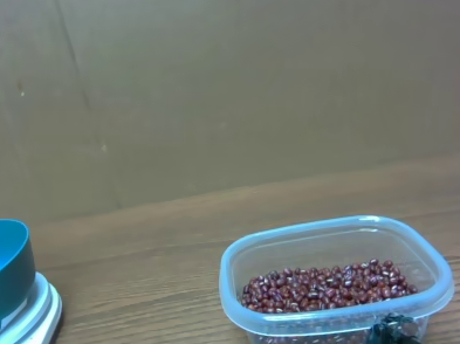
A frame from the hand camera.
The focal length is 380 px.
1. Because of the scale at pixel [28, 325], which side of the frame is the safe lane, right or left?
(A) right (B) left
A
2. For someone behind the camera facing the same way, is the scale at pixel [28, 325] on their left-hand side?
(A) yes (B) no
A
